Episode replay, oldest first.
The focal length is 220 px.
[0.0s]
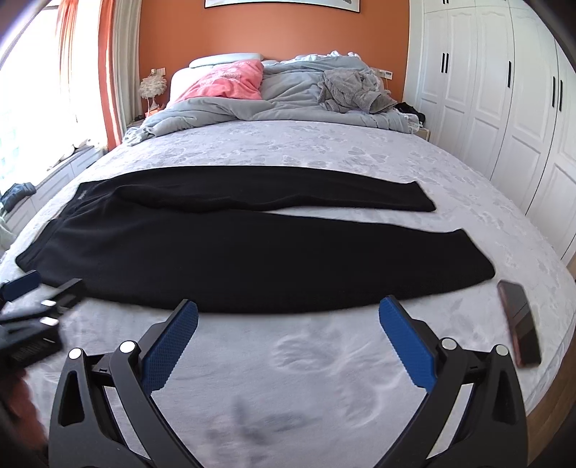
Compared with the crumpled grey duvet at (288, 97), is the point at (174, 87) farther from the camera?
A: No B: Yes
B
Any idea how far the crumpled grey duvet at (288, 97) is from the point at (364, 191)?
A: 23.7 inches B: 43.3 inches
B
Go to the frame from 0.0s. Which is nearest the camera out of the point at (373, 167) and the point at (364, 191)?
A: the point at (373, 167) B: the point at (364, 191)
B
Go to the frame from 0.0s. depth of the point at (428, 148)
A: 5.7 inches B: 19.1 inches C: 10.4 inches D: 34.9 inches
D
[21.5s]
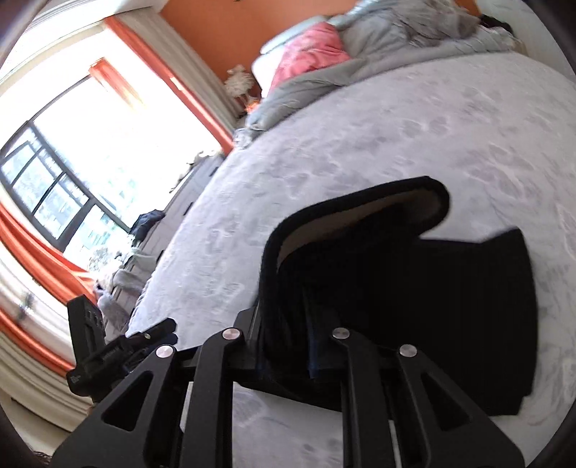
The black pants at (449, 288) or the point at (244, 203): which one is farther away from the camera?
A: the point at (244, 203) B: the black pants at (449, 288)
A
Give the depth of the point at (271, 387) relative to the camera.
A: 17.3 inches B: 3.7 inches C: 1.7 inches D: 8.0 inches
D
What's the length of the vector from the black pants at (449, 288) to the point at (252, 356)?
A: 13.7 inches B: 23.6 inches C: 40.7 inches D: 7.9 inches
D
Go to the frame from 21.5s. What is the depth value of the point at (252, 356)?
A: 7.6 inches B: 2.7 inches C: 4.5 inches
B
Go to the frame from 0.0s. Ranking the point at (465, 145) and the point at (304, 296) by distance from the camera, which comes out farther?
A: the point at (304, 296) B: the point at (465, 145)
B
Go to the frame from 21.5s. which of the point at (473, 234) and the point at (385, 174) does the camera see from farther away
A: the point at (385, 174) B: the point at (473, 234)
A
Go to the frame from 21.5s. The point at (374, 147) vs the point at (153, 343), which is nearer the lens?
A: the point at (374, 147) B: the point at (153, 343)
B
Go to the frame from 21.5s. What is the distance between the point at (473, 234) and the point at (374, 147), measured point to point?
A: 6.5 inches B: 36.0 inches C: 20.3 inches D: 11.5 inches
D
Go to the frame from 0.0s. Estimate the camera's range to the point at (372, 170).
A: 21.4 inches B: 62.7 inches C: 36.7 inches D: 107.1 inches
A
